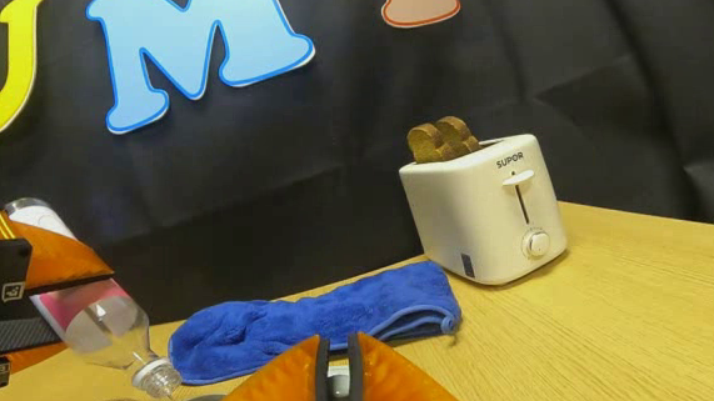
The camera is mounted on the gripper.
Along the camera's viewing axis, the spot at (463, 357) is 11.6 in out.
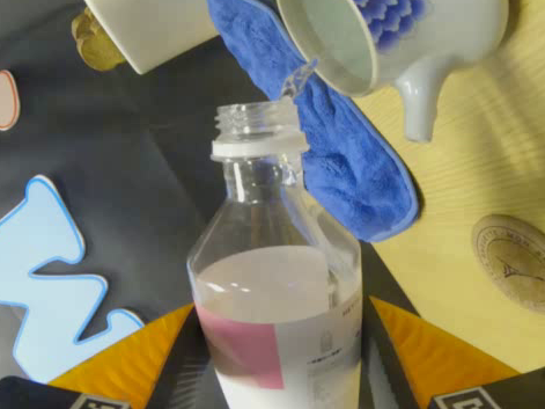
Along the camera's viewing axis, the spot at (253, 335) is 4.2 in out.
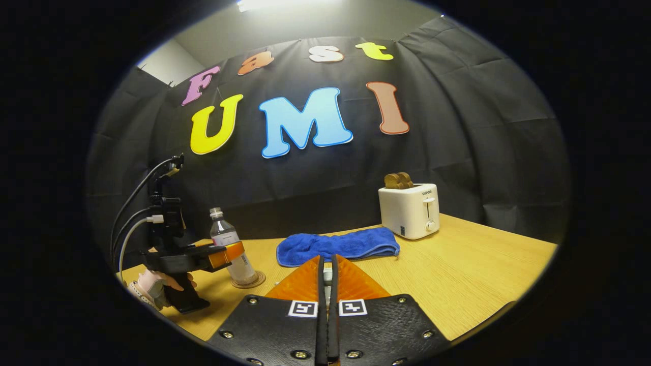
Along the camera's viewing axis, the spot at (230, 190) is 23.4 in out.
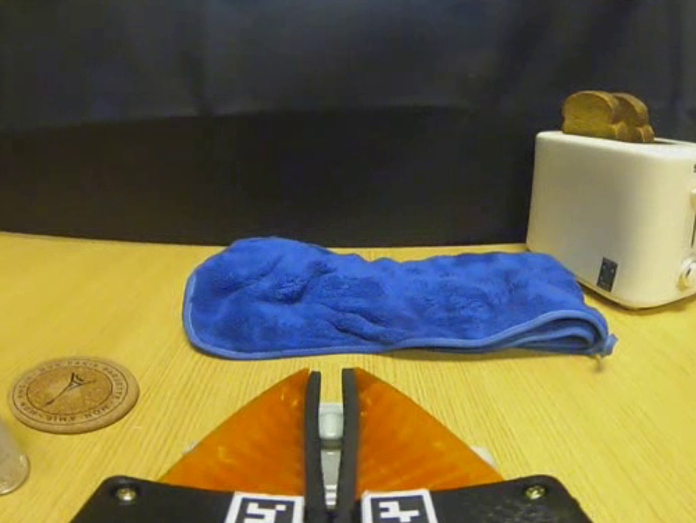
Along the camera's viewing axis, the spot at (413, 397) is 10.0 in out.
